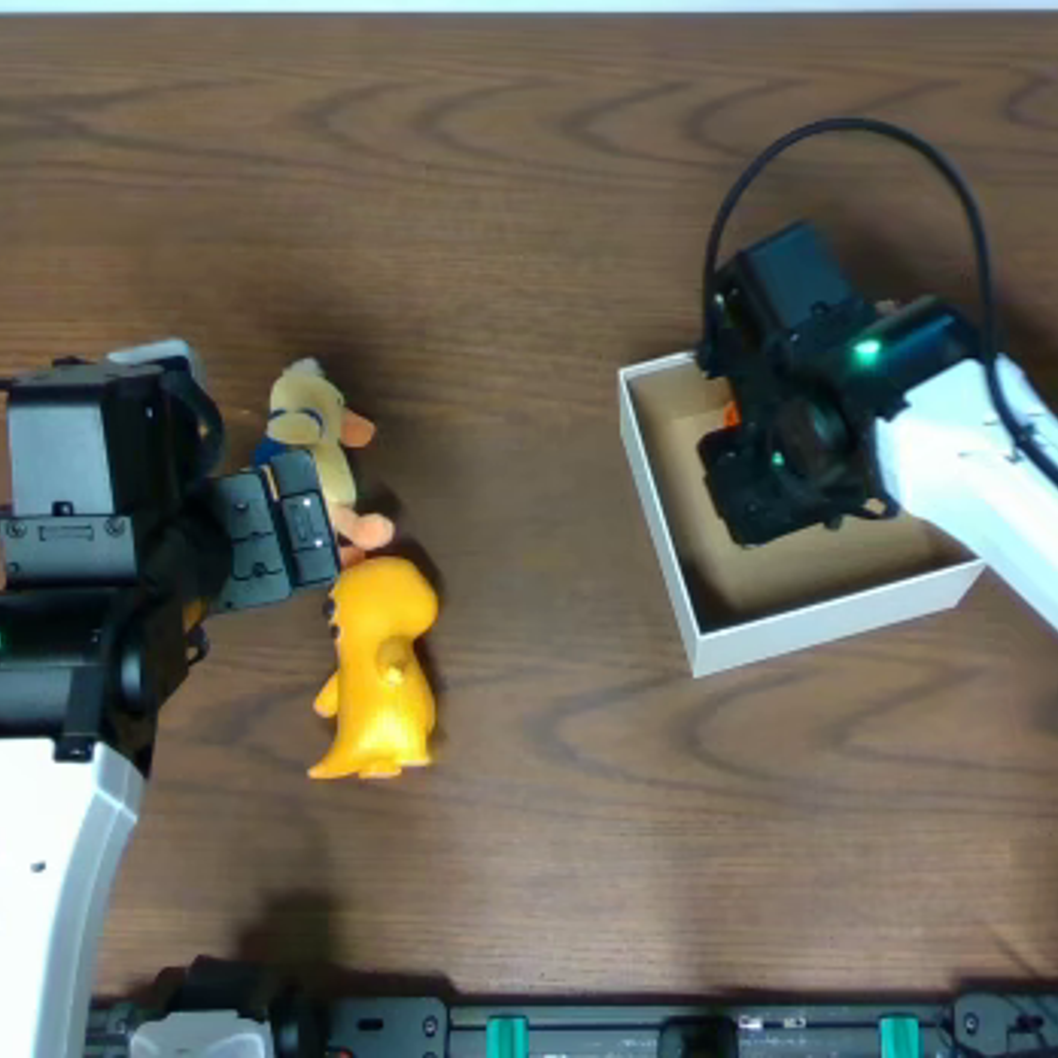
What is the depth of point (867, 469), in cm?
61.2
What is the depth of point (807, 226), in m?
0.671
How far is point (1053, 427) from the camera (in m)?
0.551
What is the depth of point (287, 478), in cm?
67.8
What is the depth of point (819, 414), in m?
0.607
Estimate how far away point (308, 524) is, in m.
0.677
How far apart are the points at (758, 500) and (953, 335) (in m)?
0.195
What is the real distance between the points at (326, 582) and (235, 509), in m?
0.060
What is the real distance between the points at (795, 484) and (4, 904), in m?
0.433
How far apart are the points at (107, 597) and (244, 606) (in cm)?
17.2
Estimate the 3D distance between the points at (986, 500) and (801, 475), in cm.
19.3
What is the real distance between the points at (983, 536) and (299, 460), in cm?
32.6
